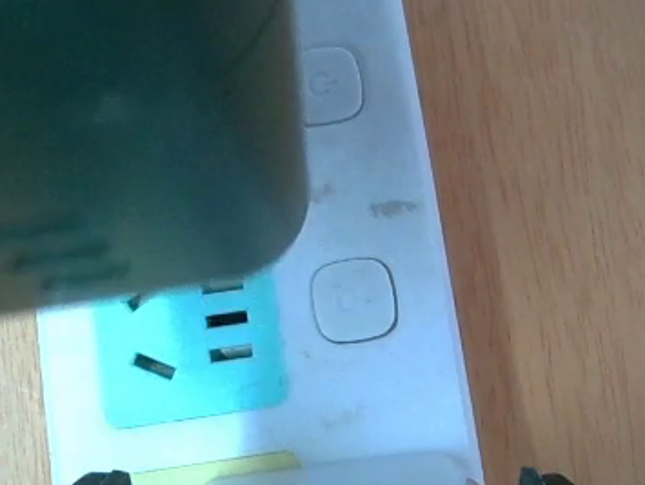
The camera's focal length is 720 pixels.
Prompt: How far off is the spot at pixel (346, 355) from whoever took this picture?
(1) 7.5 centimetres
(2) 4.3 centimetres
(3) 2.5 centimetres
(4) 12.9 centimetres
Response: (4) 12.9 centimetres

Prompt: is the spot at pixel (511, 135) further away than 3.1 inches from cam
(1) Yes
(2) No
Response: (1) Yes

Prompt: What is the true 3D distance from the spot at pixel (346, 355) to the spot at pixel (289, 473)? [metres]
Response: 0.023 metres.

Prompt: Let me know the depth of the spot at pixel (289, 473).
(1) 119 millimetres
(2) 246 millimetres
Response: (1) 119 millimetres

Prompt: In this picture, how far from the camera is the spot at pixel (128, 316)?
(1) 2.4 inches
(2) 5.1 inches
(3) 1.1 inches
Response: (2) 5.1 inches

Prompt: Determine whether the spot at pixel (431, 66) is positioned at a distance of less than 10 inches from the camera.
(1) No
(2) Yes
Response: (2) Yes

